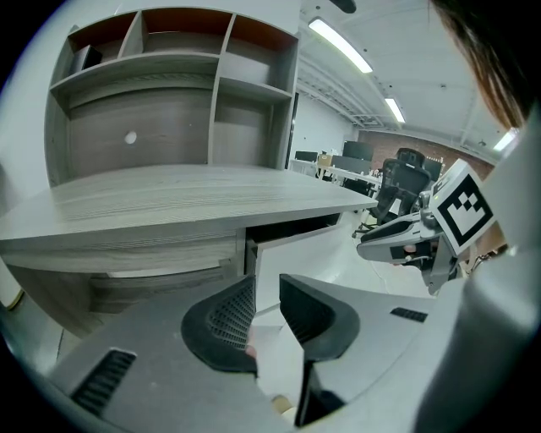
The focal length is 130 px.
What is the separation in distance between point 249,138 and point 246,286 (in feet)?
1.72

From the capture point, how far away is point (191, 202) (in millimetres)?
106

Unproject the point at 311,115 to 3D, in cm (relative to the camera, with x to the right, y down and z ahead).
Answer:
(122.9, -285.7, 305.0)

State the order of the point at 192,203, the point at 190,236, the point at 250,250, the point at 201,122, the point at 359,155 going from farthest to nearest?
1. the point at 359,155
2. the point at 201,122
3. the point at 250,250
4. the point at 190,236
5. the point at 192,203

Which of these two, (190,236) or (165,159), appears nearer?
(190,236)

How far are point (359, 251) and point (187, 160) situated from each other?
55.4 centimetres

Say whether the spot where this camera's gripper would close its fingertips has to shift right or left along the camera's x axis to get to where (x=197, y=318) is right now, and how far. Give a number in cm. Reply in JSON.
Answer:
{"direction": "left", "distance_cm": 4.4}

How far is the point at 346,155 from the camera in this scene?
207.0cm

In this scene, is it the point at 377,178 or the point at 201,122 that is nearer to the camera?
the point at 201,122

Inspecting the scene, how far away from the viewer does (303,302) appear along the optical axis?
76 millimetres

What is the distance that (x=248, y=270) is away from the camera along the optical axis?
0.19m

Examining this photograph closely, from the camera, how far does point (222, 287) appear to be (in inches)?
3.25

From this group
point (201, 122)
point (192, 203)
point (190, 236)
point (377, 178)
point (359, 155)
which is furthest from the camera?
point (359, 155)

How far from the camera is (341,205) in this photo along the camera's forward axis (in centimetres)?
16.0

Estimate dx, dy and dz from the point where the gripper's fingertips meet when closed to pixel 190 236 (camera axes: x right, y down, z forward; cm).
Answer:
(-9.3, -2.9, 1.5)

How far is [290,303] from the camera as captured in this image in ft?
0.29

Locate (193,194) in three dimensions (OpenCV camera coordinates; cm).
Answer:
(-8.1, -2.0, 12.3)

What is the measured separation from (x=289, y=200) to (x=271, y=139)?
442 mm

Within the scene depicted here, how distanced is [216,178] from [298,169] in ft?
12.25

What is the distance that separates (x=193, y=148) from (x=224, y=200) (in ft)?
1.36

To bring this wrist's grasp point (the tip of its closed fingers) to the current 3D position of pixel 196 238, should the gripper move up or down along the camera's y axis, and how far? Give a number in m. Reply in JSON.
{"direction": "up", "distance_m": 0.027}

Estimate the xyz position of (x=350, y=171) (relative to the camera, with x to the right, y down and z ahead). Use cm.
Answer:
(144.3, -76.1, 197.9)

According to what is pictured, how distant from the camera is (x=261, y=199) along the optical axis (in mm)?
137

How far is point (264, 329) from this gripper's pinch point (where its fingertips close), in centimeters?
63.6

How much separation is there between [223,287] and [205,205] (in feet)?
0.22

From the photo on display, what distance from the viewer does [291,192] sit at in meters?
0.18

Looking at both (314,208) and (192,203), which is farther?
(314,208)
